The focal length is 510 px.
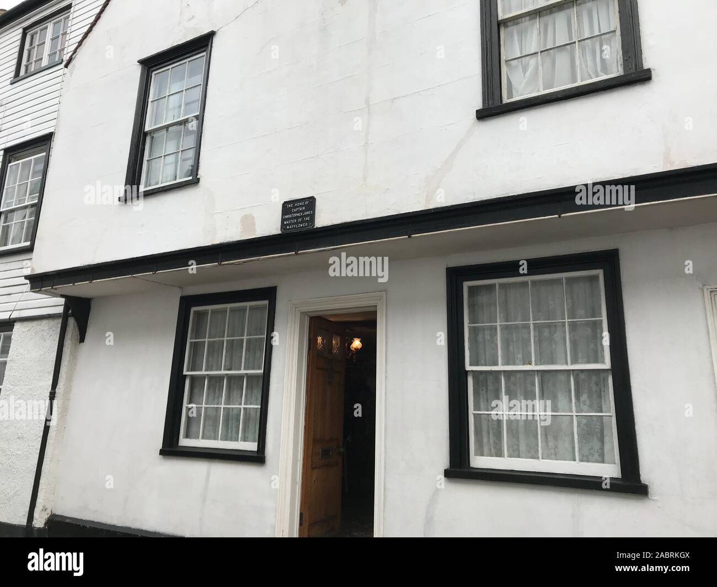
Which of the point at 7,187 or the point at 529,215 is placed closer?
the point at 529,215

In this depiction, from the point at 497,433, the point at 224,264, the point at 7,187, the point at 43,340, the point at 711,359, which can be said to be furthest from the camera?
the point at 7,187

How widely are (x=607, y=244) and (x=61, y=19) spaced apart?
11.5m

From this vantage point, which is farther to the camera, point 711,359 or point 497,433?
point 497,433

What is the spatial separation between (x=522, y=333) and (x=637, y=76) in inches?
96.7

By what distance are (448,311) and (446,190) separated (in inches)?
48.3

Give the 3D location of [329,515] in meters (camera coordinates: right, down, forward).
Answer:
(-0.37, 2.83, 6.50)

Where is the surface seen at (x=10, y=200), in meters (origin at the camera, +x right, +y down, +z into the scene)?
(-6.62, -1.77, 9.68)

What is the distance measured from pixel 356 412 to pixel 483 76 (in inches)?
267

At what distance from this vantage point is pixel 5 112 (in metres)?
10.4

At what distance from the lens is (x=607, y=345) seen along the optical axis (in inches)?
180

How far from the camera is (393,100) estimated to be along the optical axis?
5.49 metres

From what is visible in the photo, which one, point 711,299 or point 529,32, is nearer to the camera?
point 711,299

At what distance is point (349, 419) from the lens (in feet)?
33.6

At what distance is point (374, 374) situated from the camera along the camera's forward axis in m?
11.0

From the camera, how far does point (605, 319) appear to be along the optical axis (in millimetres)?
4625

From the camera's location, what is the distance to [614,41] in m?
4.75

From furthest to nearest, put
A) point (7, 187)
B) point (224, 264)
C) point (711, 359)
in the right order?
point (7, 187) → point (224, 264) → point (711, 359)

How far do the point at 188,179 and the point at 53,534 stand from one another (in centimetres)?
530

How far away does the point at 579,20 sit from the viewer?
4992 mm

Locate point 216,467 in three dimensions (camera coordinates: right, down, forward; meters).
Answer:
(-1.73, 2.12, 6.21)

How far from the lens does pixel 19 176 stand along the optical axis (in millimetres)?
9789

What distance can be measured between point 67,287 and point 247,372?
318cm
